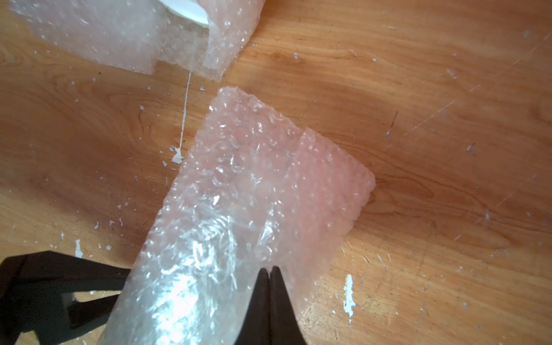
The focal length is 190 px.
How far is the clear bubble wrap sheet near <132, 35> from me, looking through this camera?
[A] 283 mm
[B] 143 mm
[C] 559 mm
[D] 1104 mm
[B] 143 mm

